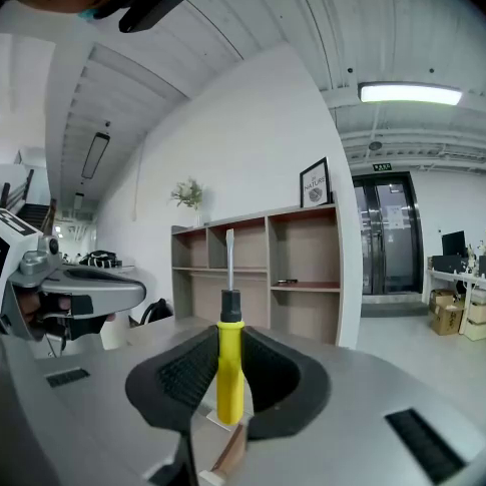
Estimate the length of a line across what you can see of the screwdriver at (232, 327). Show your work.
Actual size ≈ 1.9 cm
Edge pixels: (217, 327), (243, 327)
Size in the image = 243 − 217 = 26 px
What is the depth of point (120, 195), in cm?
213.3
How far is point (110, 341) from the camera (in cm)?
102.8
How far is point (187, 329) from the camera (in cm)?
80.1
